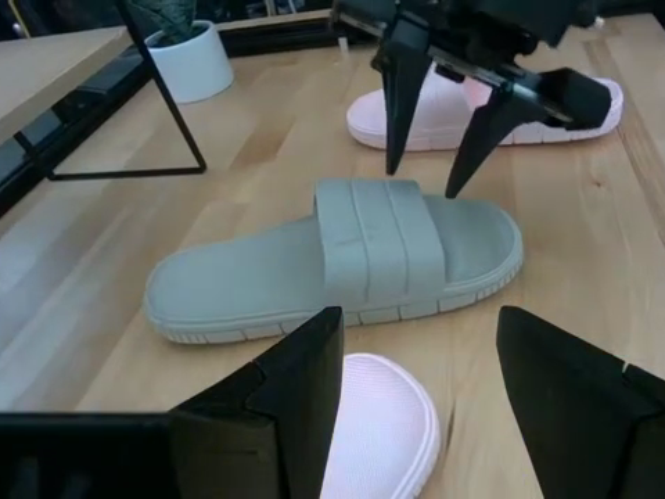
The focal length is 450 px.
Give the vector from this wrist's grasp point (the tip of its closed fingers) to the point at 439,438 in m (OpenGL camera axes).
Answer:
(0.038, -0.080, -0.125)

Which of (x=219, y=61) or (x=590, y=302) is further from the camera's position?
(x=219, y=61)

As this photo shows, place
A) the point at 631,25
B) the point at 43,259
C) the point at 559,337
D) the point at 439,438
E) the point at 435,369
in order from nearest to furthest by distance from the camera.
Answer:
1. the point at 559,337
2. the point at 439,438
3. the point at 435,369
4. the point at 43,259
5. the point at 631,25

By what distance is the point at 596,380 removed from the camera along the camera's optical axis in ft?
0.21

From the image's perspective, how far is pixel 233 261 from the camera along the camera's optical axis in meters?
0.34

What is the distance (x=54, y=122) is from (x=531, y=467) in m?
0.72

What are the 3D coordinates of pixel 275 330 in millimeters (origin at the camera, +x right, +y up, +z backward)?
(-37, -53, -299)

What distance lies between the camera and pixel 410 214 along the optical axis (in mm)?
290

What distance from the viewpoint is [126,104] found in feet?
2.29

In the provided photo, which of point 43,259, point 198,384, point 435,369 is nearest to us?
point 435,369

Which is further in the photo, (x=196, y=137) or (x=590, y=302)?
(x=196, y=137)

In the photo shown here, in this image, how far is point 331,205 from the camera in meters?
0.30

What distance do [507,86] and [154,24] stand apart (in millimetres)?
551

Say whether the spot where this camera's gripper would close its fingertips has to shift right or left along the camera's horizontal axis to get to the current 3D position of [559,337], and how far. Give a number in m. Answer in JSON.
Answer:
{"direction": "right", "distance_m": 0.023}

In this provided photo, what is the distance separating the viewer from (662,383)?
0.06 meters

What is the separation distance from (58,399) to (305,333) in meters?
0.30

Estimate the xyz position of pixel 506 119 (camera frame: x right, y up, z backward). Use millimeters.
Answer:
(113, 84, -282)

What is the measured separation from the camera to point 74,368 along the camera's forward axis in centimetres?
33.3

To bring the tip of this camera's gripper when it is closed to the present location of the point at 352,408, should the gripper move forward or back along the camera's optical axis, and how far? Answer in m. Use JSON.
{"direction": "forward", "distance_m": 0.117}

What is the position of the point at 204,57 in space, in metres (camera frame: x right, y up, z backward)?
(-0.172, 0.259, -0.624)

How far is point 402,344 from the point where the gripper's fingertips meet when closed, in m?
0.18

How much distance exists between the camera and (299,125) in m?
0.53

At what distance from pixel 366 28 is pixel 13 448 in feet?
0.89

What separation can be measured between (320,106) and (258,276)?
310mm

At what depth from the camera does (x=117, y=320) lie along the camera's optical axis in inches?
14.17

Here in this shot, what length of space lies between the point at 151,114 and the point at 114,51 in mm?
286

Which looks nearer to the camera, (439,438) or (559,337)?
(559,337)
